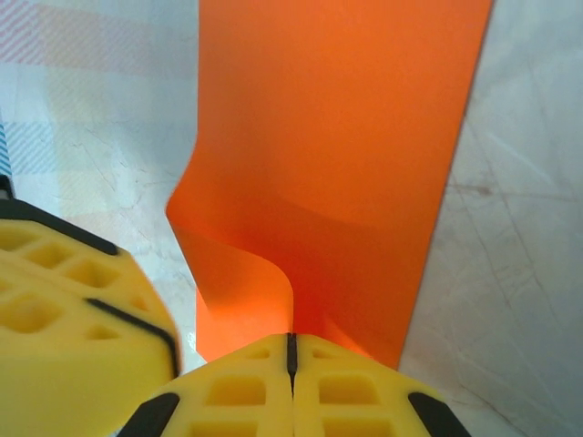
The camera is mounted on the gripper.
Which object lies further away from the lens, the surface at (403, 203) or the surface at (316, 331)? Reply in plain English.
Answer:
Between the surface at (316, 331) and the surface at (403, 203), the one that lies farther from the camera is the surface at (316, 331).
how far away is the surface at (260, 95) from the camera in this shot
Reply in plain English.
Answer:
The photo places the surface at (260, 95) at a depth of 11.0 centimeters.
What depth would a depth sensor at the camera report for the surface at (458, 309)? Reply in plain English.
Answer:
The distance from the camera to the surface at (458, 309) is 7.8 centimeters.
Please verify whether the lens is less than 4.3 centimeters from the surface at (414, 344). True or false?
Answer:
False
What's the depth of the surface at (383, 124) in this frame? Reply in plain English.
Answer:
From the lens, the surface at (383, 124) is about 8.2 centimeters away.
